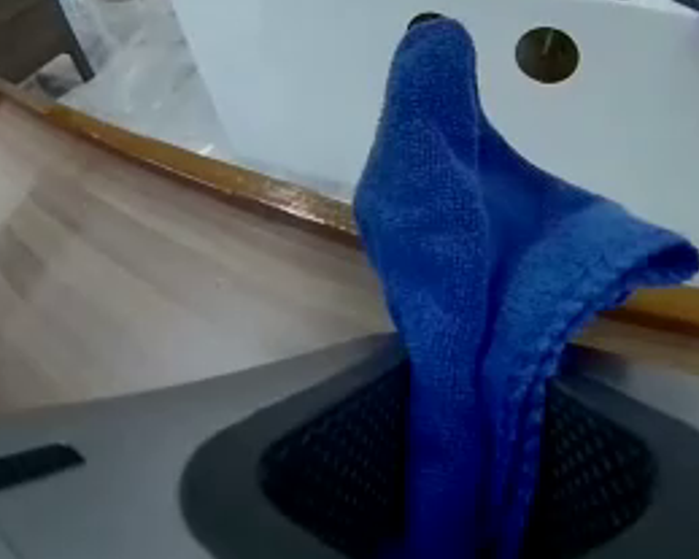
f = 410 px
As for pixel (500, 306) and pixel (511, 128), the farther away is pixel (511, 128).
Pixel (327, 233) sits 15.6 centimetres from the camera.
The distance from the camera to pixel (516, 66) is 57.5 centimetres.
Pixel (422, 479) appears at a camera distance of 10.6 centimetres.
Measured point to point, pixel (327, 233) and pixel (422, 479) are 8.8 centimetres apart.
